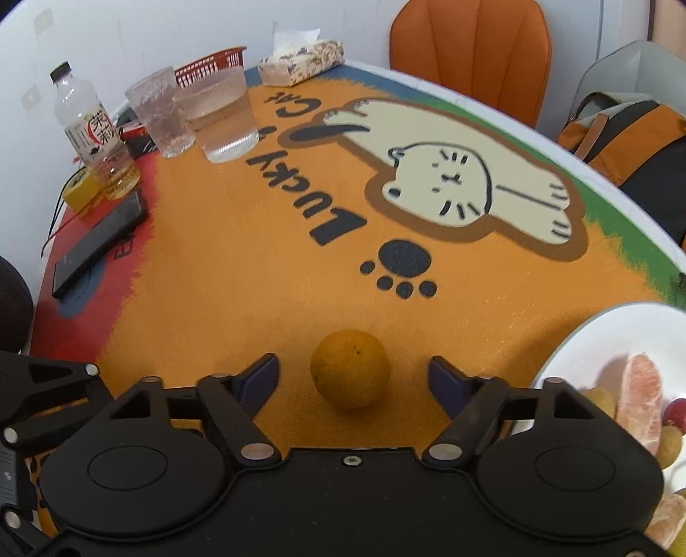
pixel (x=182, y=285) camera distance	234mm.
pixel (x=165, y=321) range from camera	215mm.
distance camera to pixel (x=420, y=368)	171mm.
pixel (x=311, y=317) observed depth	200mm.
pixel (x=415, y=339) range from camera	181mm.
pixel (x=215, y=261) distance from pixel (x=415, y=339)	167mm.
pixel (x=514, y=132) depth estimate	299mm.
